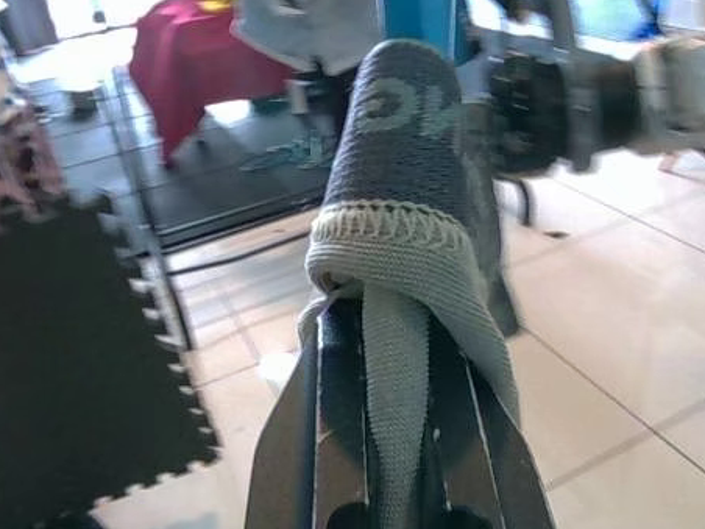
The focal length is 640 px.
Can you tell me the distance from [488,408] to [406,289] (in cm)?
1.7

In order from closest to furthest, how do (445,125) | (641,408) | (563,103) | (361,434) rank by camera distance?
(361,434) → (445,125) → (563,103) → (641,408)

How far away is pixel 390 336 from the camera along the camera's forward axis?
79 mm

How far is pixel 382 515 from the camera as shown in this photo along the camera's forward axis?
7.0cm

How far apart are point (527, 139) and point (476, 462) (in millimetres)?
308

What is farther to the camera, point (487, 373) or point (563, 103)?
point (563, 103)

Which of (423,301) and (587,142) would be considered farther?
(587,142)

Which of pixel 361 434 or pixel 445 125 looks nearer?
pixel 361 434

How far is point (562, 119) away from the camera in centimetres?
34.5

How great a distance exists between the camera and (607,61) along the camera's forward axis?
1.135 feet

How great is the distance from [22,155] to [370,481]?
0.927 meters

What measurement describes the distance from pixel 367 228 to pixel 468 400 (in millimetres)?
24

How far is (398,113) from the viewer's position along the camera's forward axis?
101mm

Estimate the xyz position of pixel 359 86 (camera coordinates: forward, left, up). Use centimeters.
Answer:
(11.4, -0.1, 3.2)

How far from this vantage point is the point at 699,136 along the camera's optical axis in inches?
13.61

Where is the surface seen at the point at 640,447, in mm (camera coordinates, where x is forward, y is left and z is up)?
(1131, -497, -314)

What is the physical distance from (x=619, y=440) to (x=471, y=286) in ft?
3.947

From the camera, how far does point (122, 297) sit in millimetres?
761

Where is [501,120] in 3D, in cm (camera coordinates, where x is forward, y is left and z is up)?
(35.3, -8.3, 8.0)

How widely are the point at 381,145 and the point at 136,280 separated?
719 millimetres

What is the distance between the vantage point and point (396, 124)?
9.8cm

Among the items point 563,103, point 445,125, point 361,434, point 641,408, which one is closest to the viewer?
point 361,434

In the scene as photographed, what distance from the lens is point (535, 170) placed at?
366mm
